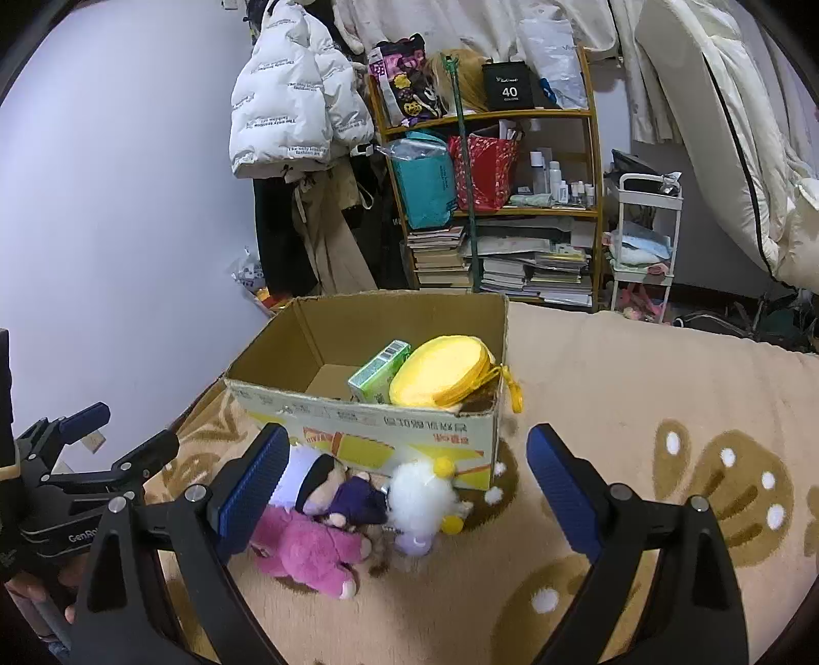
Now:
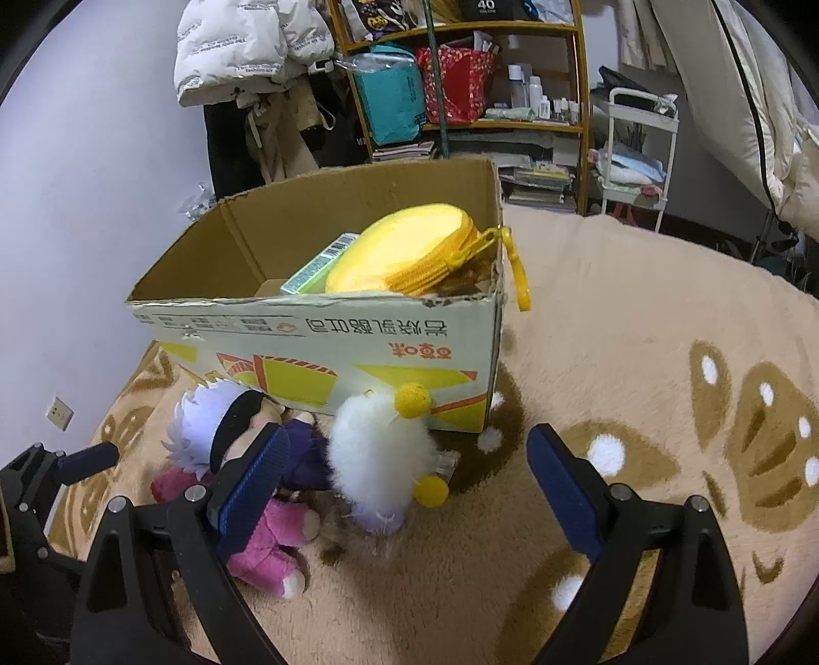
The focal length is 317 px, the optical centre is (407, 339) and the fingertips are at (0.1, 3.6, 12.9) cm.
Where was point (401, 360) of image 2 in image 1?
[439, 443]
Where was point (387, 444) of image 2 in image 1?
[425, 495]
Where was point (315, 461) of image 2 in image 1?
[372, 505]
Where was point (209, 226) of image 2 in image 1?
[284, 322]
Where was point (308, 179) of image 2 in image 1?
[368, 296]
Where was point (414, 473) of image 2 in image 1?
[442, 514]
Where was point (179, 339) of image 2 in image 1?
[271, 413]
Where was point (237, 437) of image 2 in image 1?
[317, 486]
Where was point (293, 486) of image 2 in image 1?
[355, 522]
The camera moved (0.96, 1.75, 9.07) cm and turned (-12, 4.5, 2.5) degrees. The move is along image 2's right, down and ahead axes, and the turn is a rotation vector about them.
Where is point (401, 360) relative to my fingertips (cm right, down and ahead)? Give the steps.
In image 1: (439, 443)
Lens distortion: too large to triangulate
Depth by eye: about 13.4 cm
Right of the camera = (x - centre x) * depth / focal length = (401 - 407) * 13.4 / 317 = -0.3 cm
Down from the camera = (y - centre y) * depth / focal length = (360 - 339) * 13.4 / 317 = 0.9 cm
Offset = (right, down, depth) - fingertips = (-0.3, 0.9, 13.4) - (0.1, 3.6, 12.9) = (-0.4, -2.7, 0.5) cm
Between the fingers? no
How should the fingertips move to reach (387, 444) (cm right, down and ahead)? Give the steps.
In image 1: (425, 495)
Lens distortion: too large to triangulate
Depth by eye: about 13.3 cm
Right of the camera: about -0.9 cm
Down from the camera: about 4.6 cm
Offset = (right, down, depth) - fingertips = (-0.9, 4.6, 13.3) - (0.1, 3.6, 12.9) = (-1.0, 1.0, 0.4) cm
Between the fingers? maybe
